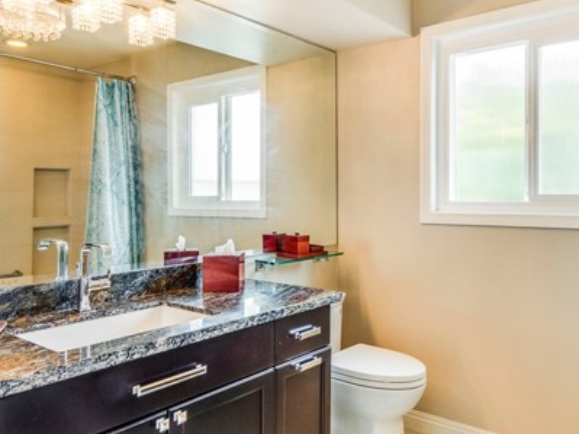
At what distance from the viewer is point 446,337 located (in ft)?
8.18

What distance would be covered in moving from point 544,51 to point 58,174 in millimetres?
2172

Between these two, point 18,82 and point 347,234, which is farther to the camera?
point 347,234

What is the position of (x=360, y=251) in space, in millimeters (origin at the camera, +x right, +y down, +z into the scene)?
(423, 205, 2828)

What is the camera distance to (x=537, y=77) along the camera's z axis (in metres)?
2.22

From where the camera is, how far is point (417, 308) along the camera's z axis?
2.60 metres

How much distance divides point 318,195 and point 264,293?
0.98 m

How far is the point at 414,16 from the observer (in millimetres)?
2556

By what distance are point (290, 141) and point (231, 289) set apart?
1.01 meters

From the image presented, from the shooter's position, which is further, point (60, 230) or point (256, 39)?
point (256, 39)

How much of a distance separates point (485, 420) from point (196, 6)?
7.81 feet

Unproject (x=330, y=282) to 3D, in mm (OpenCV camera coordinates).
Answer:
(247, 389, 2874)

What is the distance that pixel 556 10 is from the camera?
82.8 inches

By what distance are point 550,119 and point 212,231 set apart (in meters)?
1.70

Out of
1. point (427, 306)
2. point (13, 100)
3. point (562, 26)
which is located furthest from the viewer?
point (427, 306)

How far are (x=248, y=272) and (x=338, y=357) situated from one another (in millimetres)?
607

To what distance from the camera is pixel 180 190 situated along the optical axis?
2.24 m

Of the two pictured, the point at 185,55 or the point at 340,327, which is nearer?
the point at 185,55

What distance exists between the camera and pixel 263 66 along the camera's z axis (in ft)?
8.38

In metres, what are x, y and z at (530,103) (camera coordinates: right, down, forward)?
(1.16, -0.55, 2.25)

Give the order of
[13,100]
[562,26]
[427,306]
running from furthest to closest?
[427,306] → [562,26] → [13,100]

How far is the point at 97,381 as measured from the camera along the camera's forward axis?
1.26 m

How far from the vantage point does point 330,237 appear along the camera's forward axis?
289 cm
